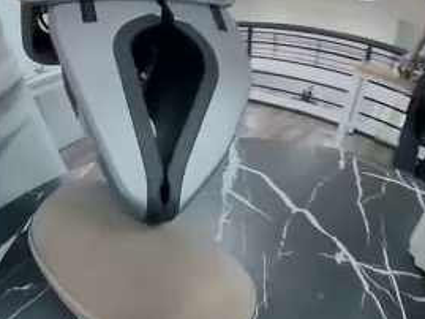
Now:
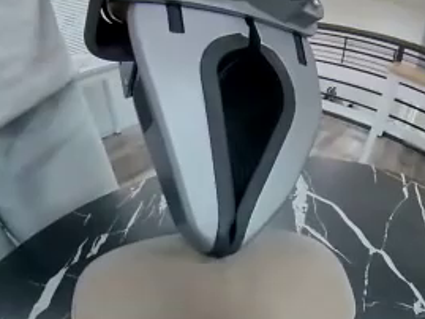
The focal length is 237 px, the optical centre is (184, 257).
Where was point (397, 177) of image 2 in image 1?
[335, 152]
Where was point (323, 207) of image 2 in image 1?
[251, 176]
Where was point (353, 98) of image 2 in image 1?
[325, 98]
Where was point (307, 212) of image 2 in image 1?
[235, 181]
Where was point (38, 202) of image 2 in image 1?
out of view
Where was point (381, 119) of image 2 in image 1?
[350, 116]
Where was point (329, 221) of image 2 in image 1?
[255, 187]
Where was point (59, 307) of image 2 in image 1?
[0, 275]
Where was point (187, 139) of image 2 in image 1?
moved
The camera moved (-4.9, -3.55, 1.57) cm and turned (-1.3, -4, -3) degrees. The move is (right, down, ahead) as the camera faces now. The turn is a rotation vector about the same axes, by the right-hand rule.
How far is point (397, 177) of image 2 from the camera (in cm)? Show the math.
Same point in image 1: (335, 152)
Lens distortion: too large to triangulate
Depth by eye: about 24.4 cm
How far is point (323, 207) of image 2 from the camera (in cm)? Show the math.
Same point in image 1: (251, 176)
Lens distortion: too large to triangulate
Depth by eye: about 21.6 cm
